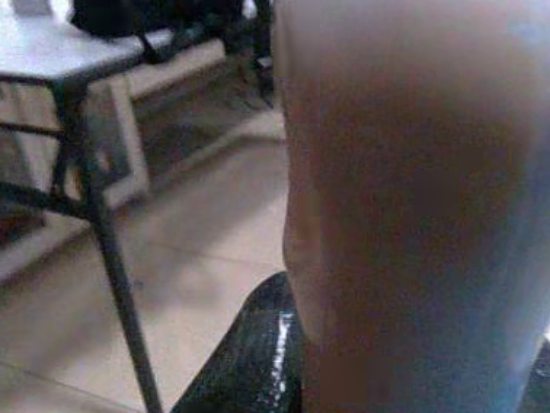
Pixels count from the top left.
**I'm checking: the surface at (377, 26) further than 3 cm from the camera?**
Yes

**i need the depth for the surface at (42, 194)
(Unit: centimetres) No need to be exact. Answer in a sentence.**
Seen from the camera, the surface at (42, 194) lies at a depth of 95 cm.

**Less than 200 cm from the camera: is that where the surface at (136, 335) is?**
Yes

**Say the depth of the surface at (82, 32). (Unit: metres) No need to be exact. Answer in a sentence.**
The camera sees the surface at (82, 32) at a depth of 1.00 m.

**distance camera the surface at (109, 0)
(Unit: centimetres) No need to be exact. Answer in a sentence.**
From where the picture was taken, the surface at (109, 0) is about 91 cm away.

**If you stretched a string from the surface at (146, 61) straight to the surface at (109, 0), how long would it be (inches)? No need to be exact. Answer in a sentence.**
The Euclidean distance from the surface at (146, 61) to the surface at (109, 0) measures 5 in.

